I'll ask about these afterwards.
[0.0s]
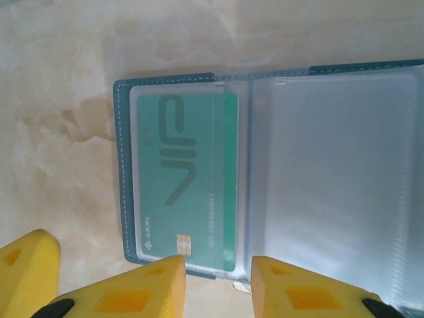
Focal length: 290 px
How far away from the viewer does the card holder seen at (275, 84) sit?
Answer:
125mm.
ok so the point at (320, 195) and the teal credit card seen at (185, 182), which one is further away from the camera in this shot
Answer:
The teal credit card seen at (185, 182).
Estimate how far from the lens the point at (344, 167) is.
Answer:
114mm.
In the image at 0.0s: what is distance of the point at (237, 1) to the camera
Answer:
133mm.
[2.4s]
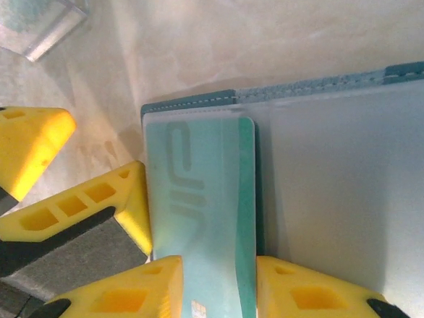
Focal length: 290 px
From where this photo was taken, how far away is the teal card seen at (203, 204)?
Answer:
95mm.
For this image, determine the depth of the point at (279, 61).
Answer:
86mm.
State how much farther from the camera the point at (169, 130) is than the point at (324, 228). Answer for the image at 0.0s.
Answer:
22mm.
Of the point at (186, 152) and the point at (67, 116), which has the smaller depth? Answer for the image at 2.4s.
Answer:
The point at (186, 152).
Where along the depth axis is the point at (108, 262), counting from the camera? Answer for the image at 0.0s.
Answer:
177mm.
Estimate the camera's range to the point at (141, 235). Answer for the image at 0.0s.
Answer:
155mm.
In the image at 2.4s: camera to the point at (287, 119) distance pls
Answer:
83mm.
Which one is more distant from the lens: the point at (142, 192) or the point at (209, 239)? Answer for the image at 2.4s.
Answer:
The point at (142, 192).
